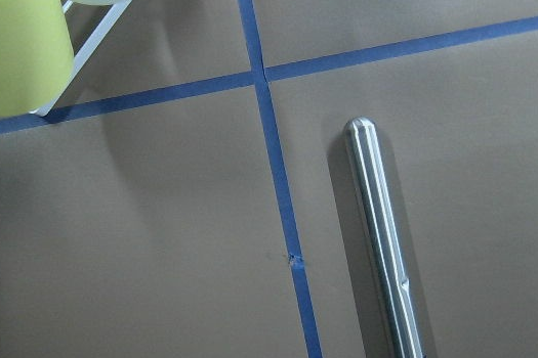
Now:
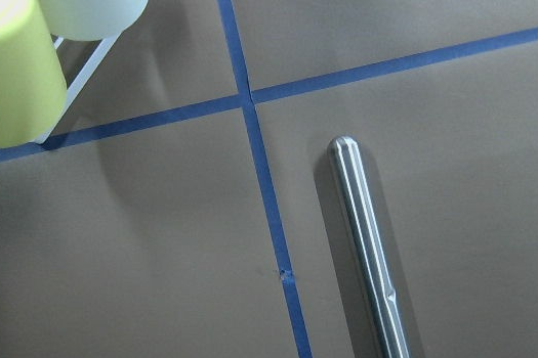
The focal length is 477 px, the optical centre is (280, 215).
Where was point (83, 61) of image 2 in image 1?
[91, 28]
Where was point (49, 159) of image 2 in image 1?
[51, 132]
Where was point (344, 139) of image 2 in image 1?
[361, 121]
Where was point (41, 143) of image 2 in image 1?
[43, 116]
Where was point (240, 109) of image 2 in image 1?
[252, 87]
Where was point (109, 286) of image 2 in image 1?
[111, 267]
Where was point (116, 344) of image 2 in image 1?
[117, 327]
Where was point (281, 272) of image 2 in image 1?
[290, 257]
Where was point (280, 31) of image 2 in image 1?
[297, 5]
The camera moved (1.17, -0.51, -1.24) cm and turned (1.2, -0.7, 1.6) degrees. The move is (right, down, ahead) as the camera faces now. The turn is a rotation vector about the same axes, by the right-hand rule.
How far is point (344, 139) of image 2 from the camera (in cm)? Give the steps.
In image 1: (361, 121)
Lens distortion: small
Corrected for the turn = (361, 121) rotated by (-1.2, 0.7, -1.6) degrees = (364, 129)
Parallax in x = 364 - 344 = 20 px
Pixels from centre = 364 - 280 = 84 px
Depth = (focal length * move right - pixels from centre * move ahead) / parallax = (477 * 1.17 - 84 * (-1.24)) / 20 = (558.09 - (-104.16)) / 20 = 662.25 / 20 = 33.1 cm
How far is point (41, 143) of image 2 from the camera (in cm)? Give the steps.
In image 1: (43, 116)
Lens distortion: small
Corrected for the turn = (43, 116) rotated by (-1.2, 0.7, -1.6) degrees = (49, 133)
Parallax in y = 133 - 143 = -10 px
Pixels from centre = 133 - 215 = -82 px
Depth = (focal length * move down - pixels from centre * move ahead) / parallax = (477 * (-0.51) - (-82) * (-1.24)) / (-10) = (-243.27 - 101.68) / (-10) = -344.95 / (-10) = 34.5 cm
